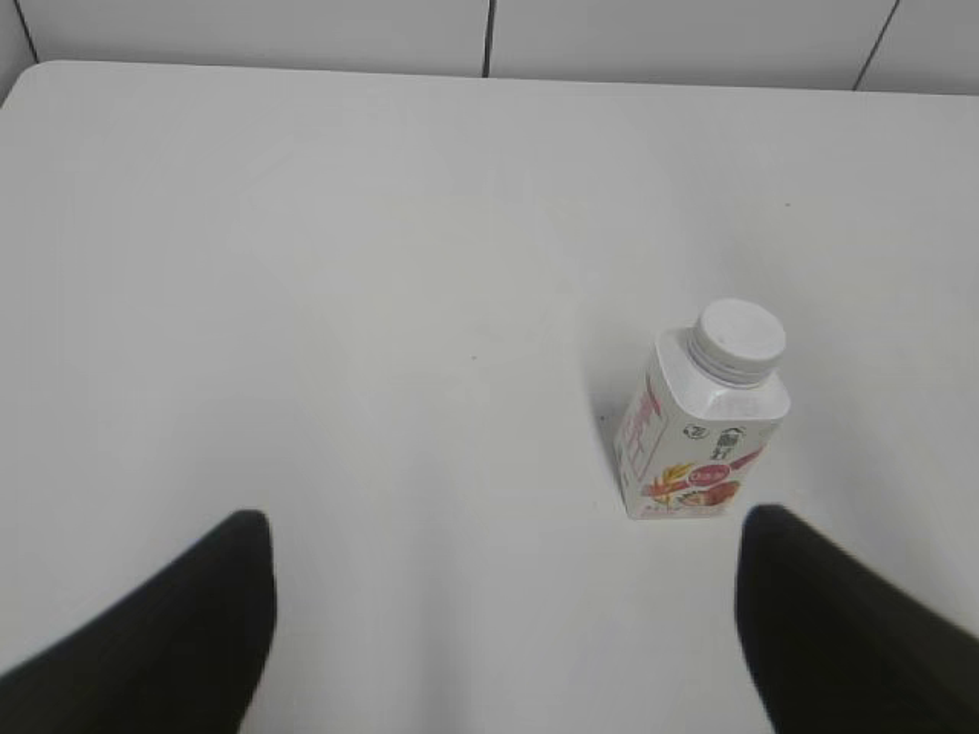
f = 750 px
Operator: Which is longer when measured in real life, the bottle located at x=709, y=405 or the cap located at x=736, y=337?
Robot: bottle
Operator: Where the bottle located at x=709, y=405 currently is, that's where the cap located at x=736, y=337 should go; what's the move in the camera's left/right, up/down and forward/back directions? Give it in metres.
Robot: 0.010 to the left, then 0.031 down, then 0.007 forward
